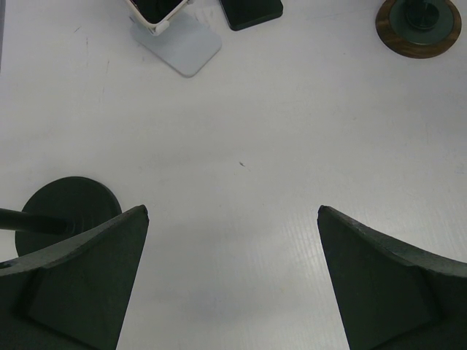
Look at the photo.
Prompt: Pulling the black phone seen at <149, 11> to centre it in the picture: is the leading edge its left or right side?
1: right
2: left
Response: 1

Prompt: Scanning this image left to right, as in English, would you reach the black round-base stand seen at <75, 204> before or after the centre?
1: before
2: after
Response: 1

